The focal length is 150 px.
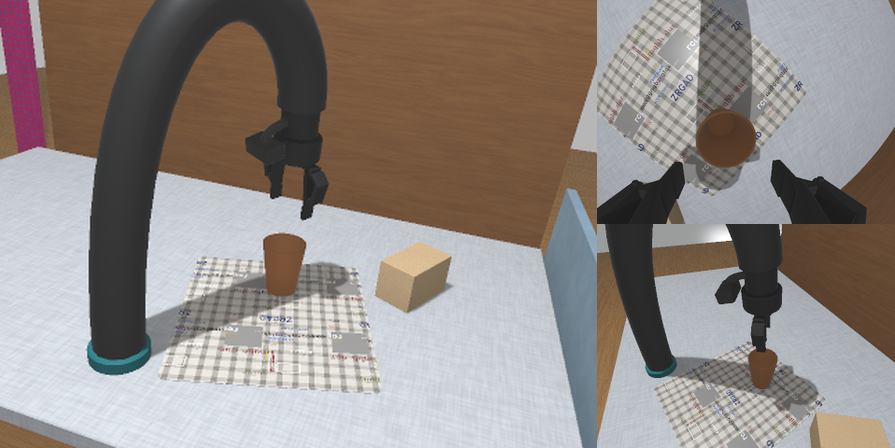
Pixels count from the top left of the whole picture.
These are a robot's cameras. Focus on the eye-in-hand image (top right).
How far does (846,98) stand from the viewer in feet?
1.137

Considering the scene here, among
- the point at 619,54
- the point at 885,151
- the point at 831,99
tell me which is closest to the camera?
the point at 619,54

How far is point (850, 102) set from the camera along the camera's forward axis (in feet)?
1.156

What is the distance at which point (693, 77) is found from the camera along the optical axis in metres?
0.255

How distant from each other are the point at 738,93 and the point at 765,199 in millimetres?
273

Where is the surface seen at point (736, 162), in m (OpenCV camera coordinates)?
(-0.012, 0.069, 0.200)

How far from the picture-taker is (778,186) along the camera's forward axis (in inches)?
3.99

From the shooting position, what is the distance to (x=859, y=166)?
1.393ft

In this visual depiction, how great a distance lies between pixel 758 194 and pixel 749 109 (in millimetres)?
214

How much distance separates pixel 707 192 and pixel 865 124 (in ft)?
1.664

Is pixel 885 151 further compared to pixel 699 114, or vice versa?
pixel 885 151

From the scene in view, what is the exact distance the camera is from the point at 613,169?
0.788 feet

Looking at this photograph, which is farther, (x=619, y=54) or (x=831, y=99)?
(x=831, y=99)

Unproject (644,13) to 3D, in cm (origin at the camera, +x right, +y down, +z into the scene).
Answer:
(-18.7, -19.8, 20.6)

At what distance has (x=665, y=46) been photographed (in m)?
0.231

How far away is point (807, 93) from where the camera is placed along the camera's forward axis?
1.031 ft

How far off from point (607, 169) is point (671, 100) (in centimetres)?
24.9

